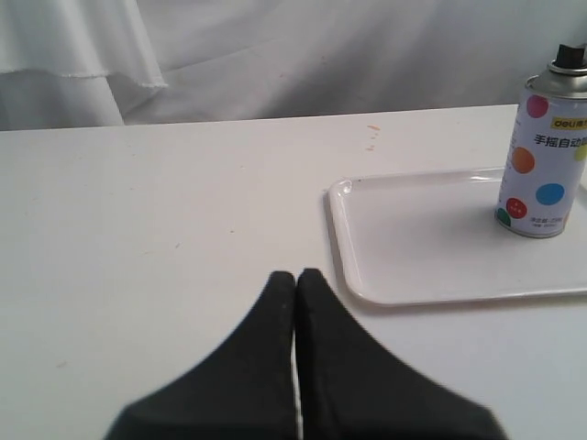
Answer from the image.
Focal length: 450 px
How much reach is still needed along the approach axis to get level with the tray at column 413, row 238? No need to be exact. Answer in a sentence.
Counting only the direction the gripper points, the tray is ahead of the jaw tips by 29 centimeters.
How much reach is still needed along the approach axis to get level with the spray can? No need to be exact. Answer in a sentence.
Counting only the direction the gripper points, the spray can is ahead of the jaw tips by 27 centimeters.
left shift needed to align gripper with the spray can? (Y/N)
N
Should the jaws be shifted right to match up with the tray? (Y/N)
Y
